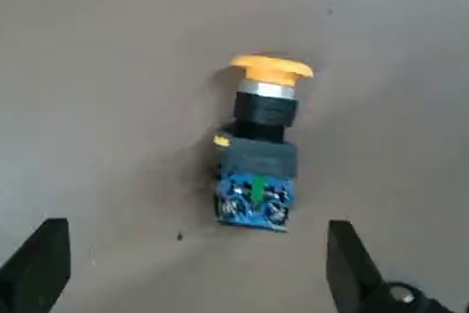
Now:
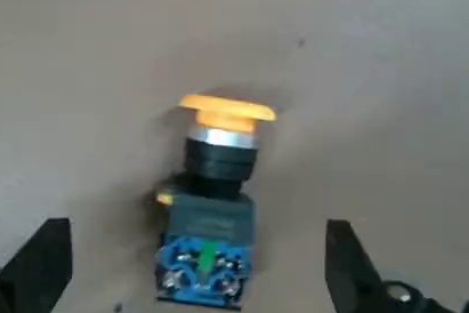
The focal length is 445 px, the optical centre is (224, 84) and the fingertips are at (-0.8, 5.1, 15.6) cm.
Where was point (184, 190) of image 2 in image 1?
[237, 135]
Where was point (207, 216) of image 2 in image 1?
[256, 156]
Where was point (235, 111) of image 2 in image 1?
[280, 68]
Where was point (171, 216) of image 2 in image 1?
[227, 156]
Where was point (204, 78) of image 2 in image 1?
[248, 41]
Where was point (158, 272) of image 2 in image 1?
[216, 202]
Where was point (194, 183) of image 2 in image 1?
[245, 129]
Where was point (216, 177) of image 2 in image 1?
[264, 123]
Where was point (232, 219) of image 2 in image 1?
[277, 158]
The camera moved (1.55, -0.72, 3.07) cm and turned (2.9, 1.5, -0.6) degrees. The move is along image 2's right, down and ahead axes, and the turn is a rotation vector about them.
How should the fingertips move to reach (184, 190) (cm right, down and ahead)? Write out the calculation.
Same point in image 1: (237, 135)
Lens distortion: small
With the camera's turn undone = (237, 135) rotated by (-2.9, -1.5, 0.6) degrees = (225, 158)
Parallax in x = 225 − 184 = 41 px
Pixels from centre = 225 − 224 = 1 px
Depth = (focal length × move right − pixels from centre × move ahead) ÷ parallax = (445 × 1.55 − 1 × 3.07) ÷ 41 = (689.75 − 3.07) ÷ 41 = 686.68 ÷ 41 = 16.7 cm
Right of the camera = (x − centre x) × depth ÷ focal length = (184 − 224) × 16.7 ÷ 445 = -1.5 cm
Down from the camera = (y − centre y) × depth ÷ focal length = (190 − 84) × 16.7 ÷ 445 = 4.0 cm
From the fingertips = (right, down, depth) − fingertips = (-1.5, 4.0, 16.7) − (-0.8, 5.1, 15.6) = (-0.7, -1.1, 1.1) cm
Would closing now pinch that exact spot? maybe
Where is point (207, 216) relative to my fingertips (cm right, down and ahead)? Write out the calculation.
Same point in image 1: (256, 156)
Lens distortion: small
With the camera's turn undone = (256, 156) rotated by (-2.9, -1.5, 0.6) degrees = (244, 179)
Parallax in x = 244 − 207 = 37 px
Pixels from centre = 244 − 224 = 20 px
Depth = (focal length × move right − pixels from centre × move ahead) ÷ parallax = (445 × 1.55 − 20 × 3.07) ÷ 37 = (689.75 − 61.4) ÷ 37 = 628.35 ÷ 37 = 17.0 cm
Right of the camera = (x − centre x) × depth ÷ focal length = (207 − 224) × 17.0 ÷ 445 = -0.6 cm
Down from the camera = (y − centre y) × depth ÷ focal length = (216 − 84) × 17.0 ÷ 445 = 5.0 cm
From the fingertips = (right, down, depth) − fingertips = (-0.6, 5.0, 17.0) − (-0.8, 5.1, 15.6) = (0.2, -0.1, 1.4) cm
Would closing now pinch that exact spot? maybe
